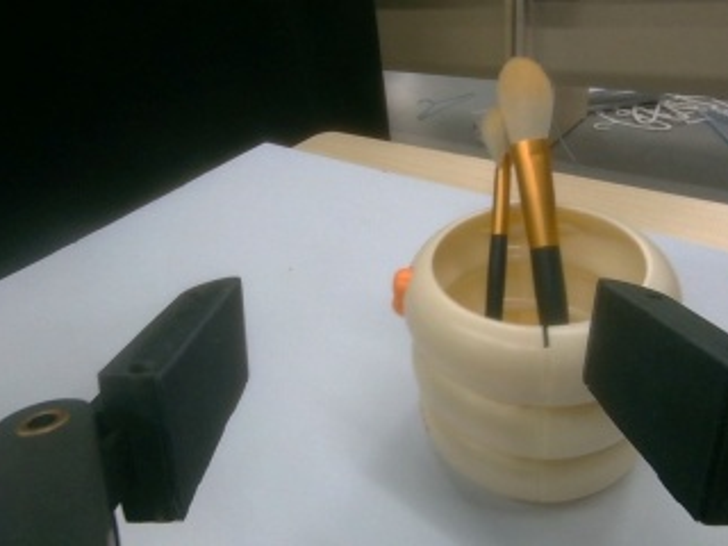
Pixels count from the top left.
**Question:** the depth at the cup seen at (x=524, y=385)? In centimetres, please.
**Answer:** 16.4 centimetres

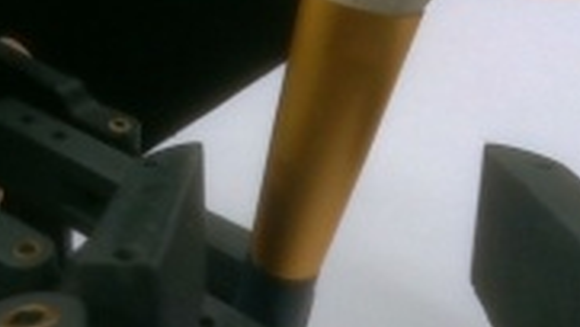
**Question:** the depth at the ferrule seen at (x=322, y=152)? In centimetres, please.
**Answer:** 9.2 centimetres

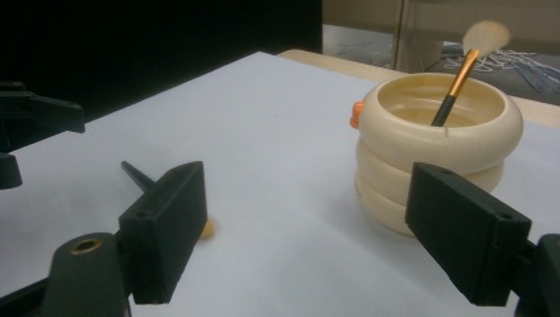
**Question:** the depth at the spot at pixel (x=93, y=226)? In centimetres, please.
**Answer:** 28.0 centimetres

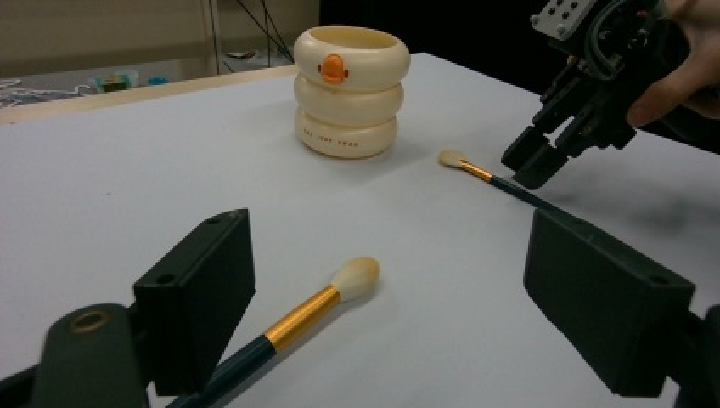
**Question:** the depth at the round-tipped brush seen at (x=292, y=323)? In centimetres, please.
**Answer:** 19.0 centimetres

